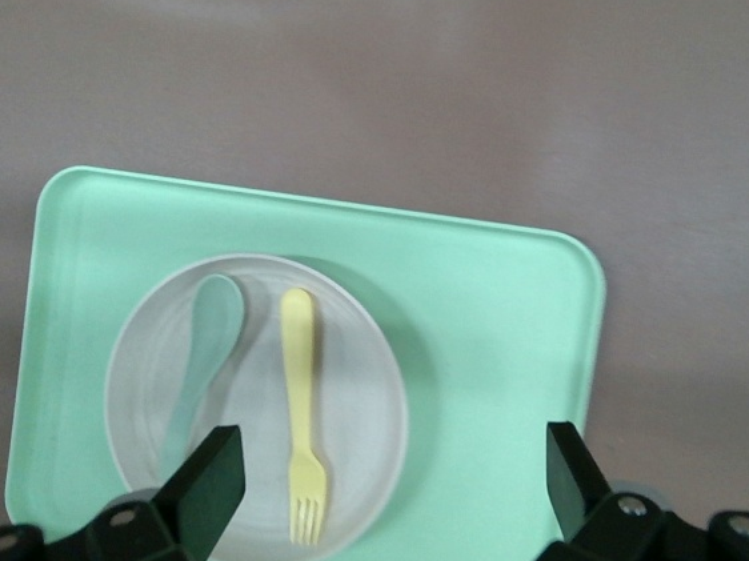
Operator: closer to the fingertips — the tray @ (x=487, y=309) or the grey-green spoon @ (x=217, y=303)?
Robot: tray
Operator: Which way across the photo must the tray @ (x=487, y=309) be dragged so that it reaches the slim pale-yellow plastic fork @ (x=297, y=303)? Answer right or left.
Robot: left
